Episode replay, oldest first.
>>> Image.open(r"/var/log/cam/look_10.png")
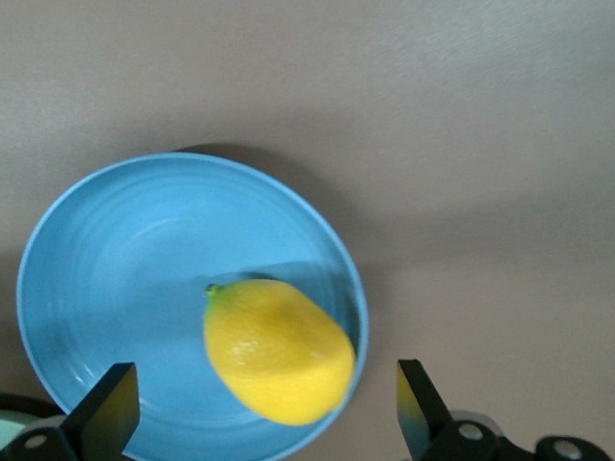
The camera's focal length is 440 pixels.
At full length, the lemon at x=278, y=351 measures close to 0.087m.
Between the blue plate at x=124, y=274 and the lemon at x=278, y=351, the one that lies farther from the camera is the blue plate.
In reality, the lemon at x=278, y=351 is 0.059m wide.
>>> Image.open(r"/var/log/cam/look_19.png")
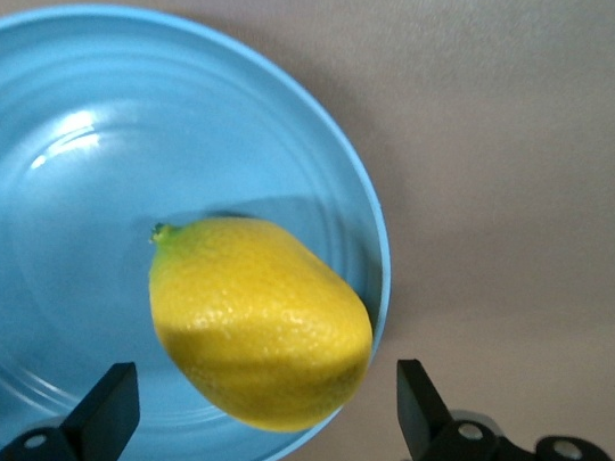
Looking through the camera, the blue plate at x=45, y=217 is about 0.174m away.
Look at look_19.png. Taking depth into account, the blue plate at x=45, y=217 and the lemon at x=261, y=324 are 0.105m apart.
